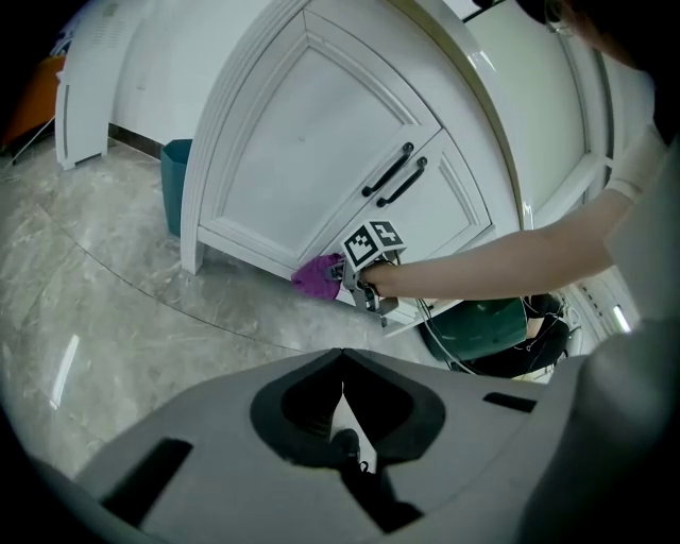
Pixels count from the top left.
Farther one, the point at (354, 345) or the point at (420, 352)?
The point at (420, 352)
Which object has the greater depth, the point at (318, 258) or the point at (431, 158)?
The point at (318, 258)
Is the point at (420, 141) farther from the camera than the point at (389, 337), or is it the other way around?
The point at (389, 337)
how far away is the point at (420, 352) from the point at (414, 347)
2.8 in
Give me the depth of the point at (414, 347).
38.2 in
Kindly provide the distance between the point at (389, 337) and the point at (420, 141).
35.5 in
